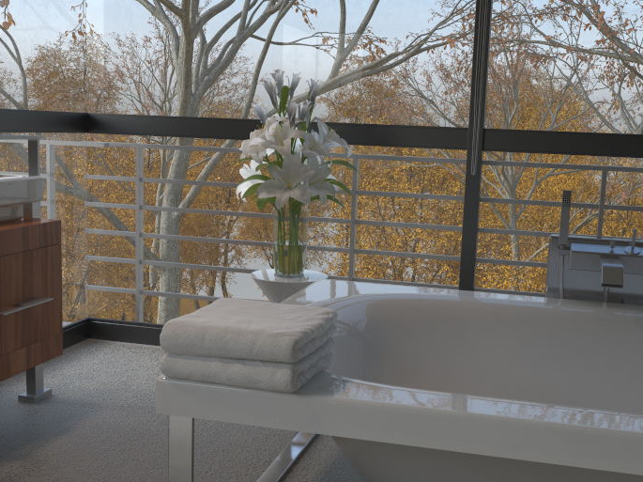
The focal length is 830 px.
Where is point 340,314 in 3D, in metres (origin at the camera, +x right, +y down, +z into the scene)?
(0.06, 0.23, 2.65)

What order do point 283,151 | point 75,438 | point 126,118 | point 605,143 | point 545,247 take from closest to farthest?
point 75,438
point 283,151
point 605,143
point 126,118
point 545,247

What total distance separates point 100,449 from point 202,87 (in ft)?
49.2

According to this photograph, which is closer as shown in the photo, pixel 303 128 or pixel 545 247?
pixel 303 128

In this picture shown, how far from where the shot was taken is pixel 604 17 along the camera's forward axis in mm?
4911

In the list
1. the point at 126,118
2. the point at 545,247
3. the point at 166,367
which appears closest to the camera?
the point at 166,367

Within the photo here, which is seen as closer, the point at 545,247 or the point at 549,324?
the point at 549,324

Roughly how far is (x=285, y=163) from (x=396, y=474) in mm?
1396

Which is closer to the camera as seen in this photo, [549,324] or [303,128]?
[549,324]

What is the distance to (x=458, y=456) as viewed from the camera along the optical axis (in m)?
1.92

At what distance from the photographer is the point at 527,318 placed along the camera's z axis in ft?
8.97

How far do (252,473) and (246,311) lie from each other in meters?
0.83

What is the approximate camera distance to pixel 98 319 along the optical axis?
406 centimetres

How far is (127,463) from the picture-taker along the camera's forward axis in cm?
261

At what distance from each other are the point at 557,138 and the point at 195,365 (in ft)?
6.96

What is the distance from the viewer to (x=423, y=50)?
16000mm

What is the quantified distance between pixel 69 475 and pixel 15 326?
0.53 metres

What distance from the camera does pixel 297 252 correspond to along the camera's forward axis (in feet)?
10.5

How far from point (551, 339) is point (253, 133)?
1322mm

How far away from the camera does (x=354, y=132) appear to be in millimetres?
3604

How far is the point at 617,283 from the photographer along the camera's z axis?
2.61 meters

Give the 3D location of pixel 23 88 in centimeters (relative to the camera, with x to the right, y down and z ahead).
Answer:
(-518, -265, 1476)

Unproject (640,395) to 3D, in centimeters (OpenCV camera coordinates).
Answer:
(101, 49, 259)
